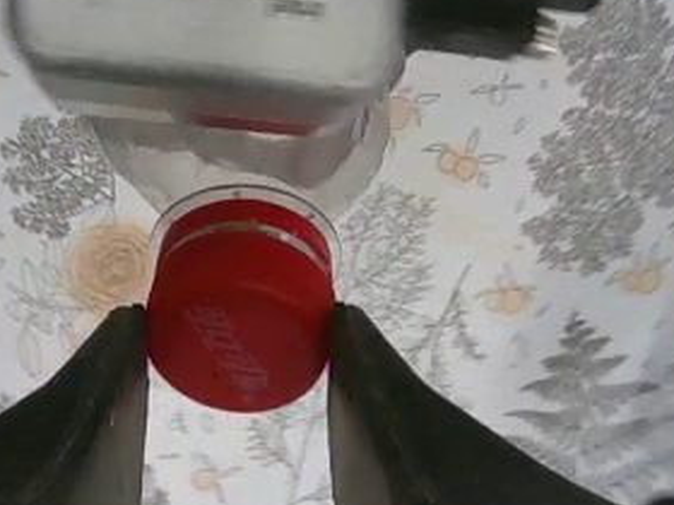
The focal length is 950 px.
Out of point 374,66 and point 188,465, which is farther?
point 188,465

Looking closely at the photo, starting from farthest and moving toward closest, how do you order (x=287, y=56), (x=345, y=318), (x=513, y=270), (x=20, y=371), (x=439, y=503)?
(x=513, y=270)
(x=20, y=371)
(x=345, y=318)
(x=287, y=56)
(x=439, y=503)

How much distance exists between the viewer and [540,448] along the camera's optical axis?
426 millimetres

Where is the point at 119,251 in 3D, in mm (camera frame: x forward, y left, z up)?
(372, 87, 0)

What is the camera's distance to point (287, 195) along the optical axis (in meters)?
0.154

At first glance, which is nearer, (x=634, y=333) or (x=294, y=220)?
(x=294, y=220)

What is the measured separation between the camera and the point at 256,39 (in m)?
0.096

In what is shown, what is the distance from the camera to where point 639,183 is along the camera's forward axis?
403 millimetres

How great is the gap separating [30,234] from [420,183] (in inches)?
6.18

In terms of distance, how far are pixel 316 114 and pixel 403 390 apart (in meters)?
0.032

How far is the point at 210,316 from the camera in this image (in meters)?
0.135

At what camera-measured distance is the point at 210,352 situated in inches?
5.43

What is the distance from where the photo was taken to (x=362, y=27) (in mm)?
98

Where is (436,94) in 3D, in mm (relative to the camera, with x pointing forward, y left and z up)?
(379, -39, 63)

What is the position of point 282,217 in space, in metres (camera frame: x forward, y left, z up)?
(0.149, 0.009, 0.006)

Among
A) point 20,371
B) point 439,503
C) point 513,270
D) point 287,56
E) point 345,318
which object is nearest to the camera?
point 439,503

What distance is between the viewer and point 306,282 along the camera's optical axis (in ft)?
0.458

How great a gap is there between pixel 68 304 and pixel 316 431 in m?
0.117

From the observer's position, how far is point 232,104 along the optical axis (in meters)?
0.103

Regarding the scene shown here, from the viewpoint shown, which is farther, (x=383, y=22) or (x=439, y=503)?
(x=383, y=22)

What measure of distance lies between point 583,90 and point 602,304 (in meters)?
0.092

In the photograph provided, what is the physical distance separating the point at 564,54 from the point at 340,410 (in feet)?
0.979

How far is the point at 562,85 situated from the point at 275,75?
0.309 metres
